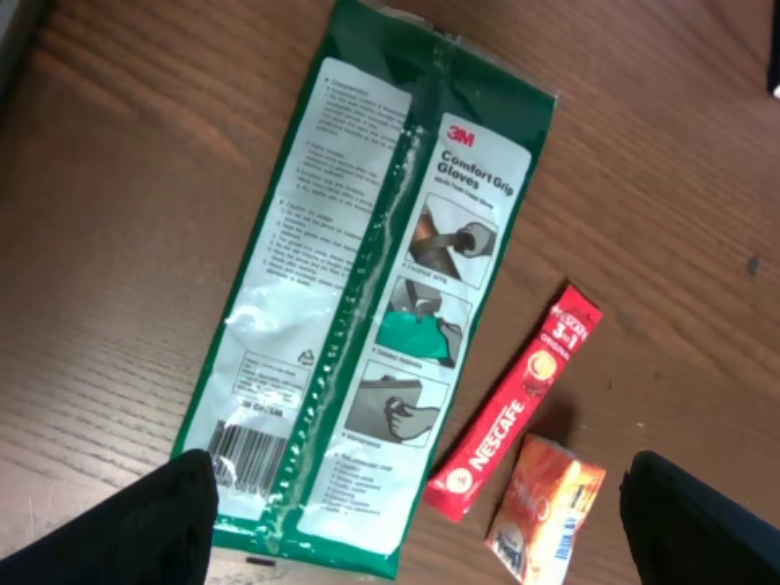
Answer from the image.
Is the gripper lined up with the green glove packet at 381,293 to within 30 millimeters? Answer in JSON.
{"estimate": false}
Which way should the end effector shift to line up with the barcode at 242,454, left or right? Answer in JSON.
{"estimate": "left"}
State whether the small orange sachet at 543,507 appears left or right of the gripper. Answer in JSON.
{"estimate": "right"}
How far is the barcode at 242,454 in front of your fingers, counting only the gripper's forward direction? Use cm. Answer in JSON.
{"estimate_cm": 13.4}
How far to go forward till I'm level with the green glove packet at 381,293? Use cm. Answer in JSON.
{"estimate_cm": 18.3}
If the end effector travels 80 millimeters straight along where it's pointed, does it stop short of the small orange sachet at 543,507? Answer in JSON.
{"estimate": true}
